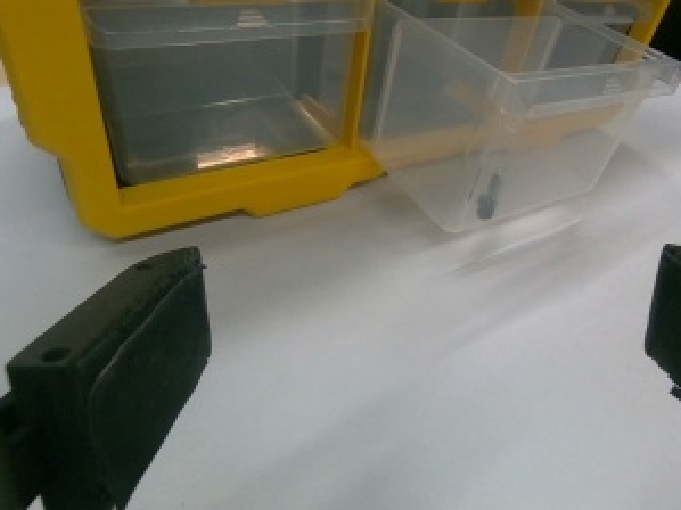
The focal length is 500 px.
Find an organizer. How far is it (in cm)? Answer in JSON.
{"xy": [215, 80], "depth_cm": 21.4}
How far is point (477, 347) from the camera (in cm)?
21.3
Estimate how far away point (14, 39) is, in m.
0.154
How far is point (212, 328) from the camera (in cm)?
19.6
